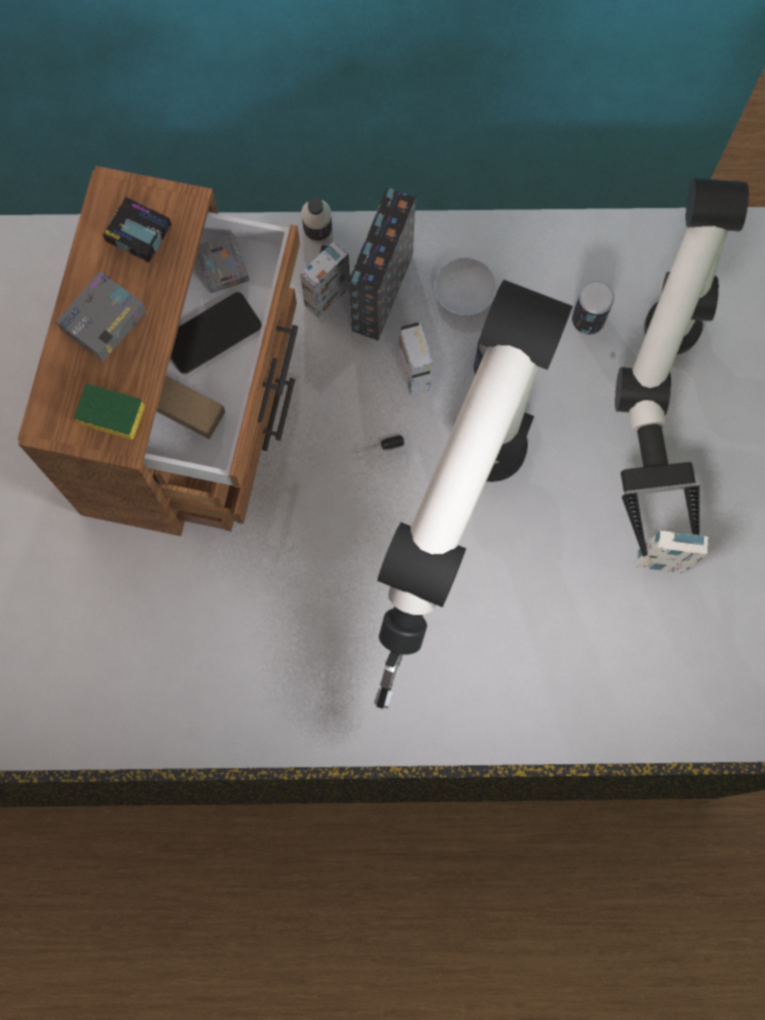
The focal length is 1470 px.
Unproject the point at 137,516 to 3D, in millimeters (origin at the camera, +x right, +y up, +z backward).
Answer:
(-447, -12, -2689)

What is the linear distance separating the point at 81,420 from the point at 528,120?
1.47 metres

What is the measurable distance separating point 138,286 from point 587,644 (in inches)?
41.49

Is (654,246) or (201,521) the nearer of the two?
(201,521)

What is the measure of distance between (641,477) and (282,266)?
77.5cm

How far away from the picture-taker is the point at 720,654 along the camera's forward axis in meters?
2.74

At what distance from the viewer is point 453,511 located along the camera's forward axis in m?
2.26

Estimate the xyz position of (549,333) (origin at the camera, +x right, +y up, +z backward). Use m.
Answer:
(0.245, 0.260, -2.164)

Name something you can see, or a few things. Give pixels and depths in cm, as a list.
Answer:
- sponge (109, 411): 229.4 cm

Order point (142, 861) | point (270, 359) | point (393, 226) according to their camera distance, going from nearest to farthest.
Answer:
1. point (270, 359)
2. point (393, 226)
3. point (142, 861)

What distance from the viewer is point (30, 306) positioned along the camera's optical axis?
289.9 centimetres

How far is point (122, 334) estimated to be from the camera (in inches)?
92.19

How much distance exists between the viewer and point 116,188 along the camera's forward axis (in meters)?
2.42

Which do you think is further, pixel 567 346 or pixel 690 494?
pixel 567 346

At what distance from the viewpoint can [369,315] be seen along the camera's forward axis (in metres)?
2.76

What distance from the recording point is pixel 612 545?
2.79 meters

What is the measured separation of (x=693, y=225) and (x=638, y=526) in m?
0.54

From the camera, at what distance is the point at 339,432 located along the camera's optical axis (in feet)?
9.31
